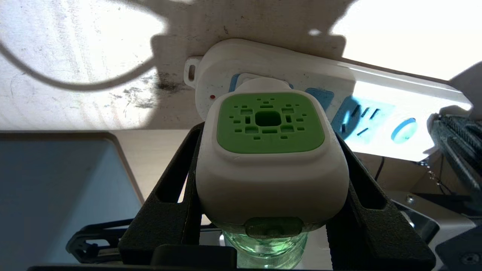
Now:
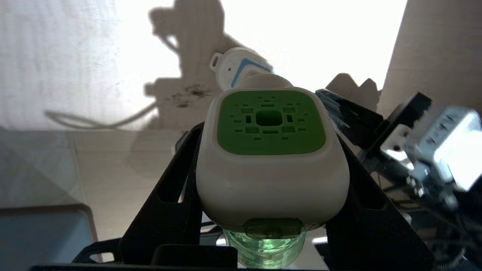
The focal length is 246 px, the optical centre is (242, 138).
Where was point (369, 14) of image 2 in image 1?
out of view
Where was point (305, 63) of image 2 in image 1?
[378, 22]
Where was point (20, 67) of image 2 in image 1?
out of view
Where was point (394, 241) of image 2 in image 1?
on the gripper
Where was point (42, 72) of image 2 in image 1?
out of view
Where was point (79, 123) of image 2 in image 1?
out of view
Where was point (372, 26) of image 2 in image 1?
out of view
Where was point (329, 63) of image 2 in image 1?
[432, 21]
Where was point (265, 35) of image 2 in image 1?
out of view
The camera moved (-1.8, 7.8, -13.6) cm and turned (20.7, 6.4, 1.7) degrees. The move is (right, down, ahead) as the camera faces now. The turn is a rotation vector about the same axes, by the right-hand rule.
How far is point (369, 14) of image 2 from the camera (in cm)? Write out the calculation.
In image 1: out of view, so can't triangulate
Estimated depth ≈ 28.6 cm
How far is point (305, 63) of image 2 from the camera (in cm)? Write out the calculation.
In image 1: (378, 22)
Lens distortion: small
Without the rotation = (378, 22) rotated by (-20.7, -6.4, -1.7) degrees = (332, 119)
Shift in y = 119 − 63 = 56 px
Pixels from centre = 119 − 138 = -19 px
Depth = (focal length × move down − pixels from centre × move ahead) ÷ shift = (246 × 7.8 − (-19) × (-13.6)) ÷ 56 = (1918.8 − 258.4) ÷ 56 = 1660.4 ÷ 56 = 29.7 cm
